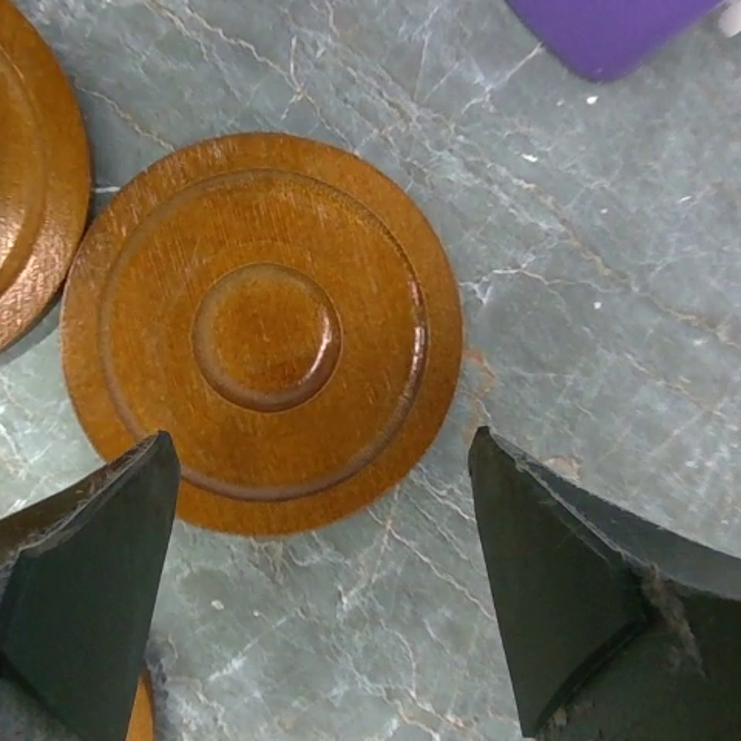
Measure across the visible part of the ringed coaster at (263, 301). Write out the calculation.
Real span: about 10.9 cm
Edge pixels: (107, 209), (420, 454)
Span in the image = sqrt((420 - 107)^2 + (454 - 209)^2) = 397 px
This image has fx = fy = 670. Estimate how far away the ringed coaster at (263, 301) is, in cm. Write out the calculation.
Depth = focal length * real span / span in the image = 670 * 10.9 / 397 = 18.4 cm
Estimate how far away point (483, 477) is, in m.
0.14
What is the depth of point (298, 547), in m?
0.20
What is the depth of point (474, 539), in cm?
21.0
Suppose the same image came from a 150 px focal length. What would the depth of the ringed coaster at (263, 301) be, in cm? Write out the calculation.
Depth = focal length * real span / span in the image = 150 * 10.9 / 397 = 4.1 cm
